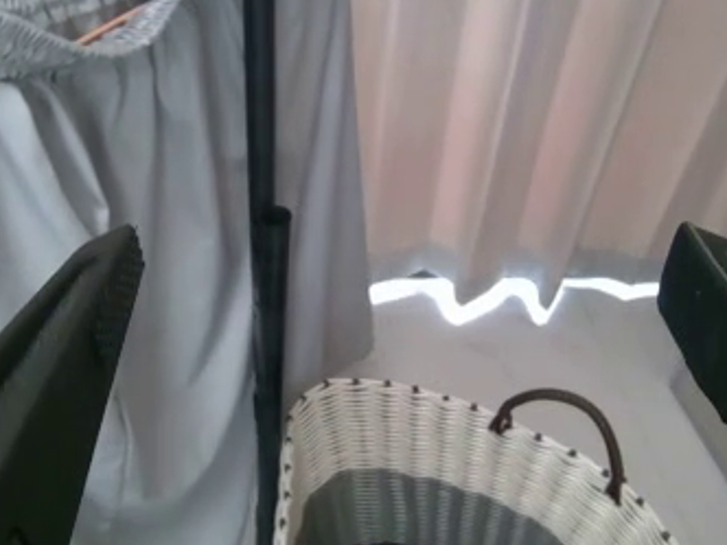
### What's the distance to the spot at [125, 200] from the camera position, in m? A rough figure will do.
approximately 0.51 m

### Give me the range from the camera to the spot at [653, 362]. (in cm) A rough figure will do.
approximately 157 cm

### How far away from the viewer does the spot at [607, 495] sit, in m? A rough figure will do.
approximately 0.75 m

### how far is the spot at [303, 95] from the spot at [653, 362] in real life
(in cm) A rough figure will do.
approximately 122 cm

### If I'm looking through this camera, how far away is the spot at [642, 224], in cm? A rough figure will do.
approximately 155 cm

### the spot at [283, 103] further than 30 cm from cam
yep

